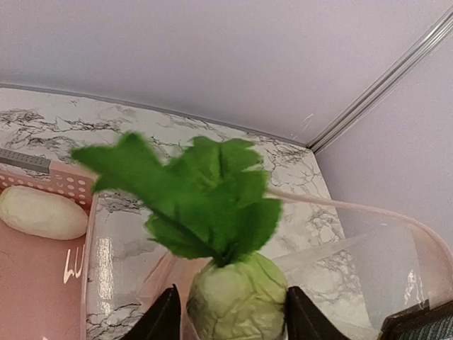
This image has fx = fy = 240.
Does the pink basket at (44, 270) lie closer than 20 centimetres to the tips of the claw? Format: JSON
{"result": false}
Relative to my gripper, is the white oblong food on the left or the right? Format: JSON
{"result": "left"}
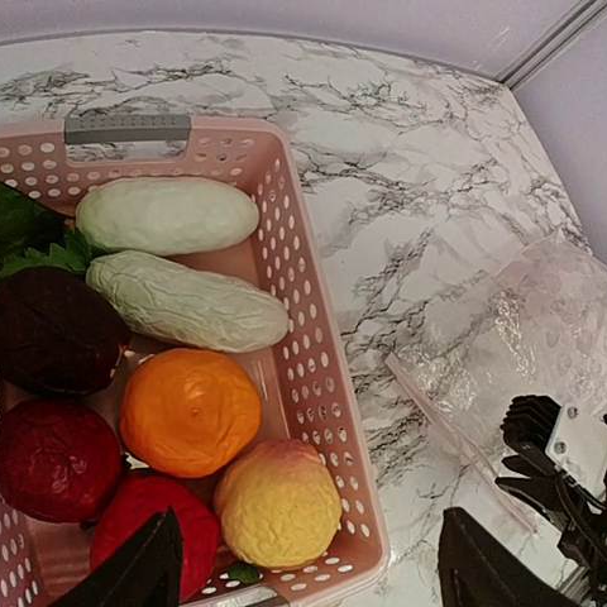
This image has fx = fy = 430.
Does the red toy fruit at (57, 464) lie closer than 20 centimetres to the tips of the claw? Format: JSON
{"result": true}
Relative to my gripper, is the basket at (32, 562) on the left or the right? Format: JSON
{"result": "left"}
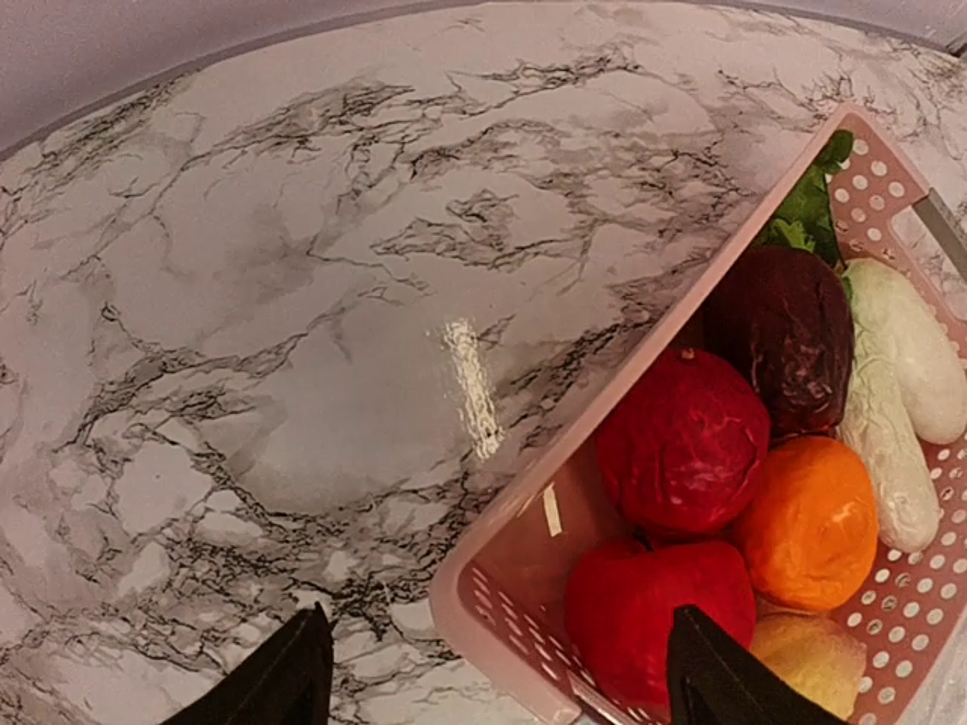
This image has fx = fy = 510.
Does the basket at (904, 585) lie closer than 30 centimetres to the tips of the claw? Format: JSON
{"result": true}
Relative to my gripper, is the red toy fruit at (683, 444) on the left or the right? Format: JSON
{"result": "right"}
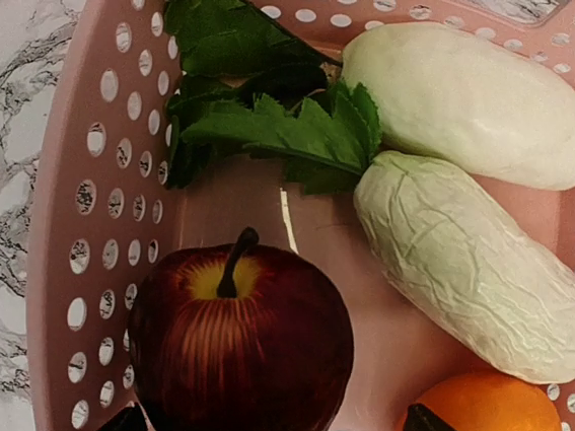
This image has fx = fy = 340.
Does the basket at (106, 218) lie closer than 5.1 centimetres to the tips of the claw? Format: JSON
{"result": false}
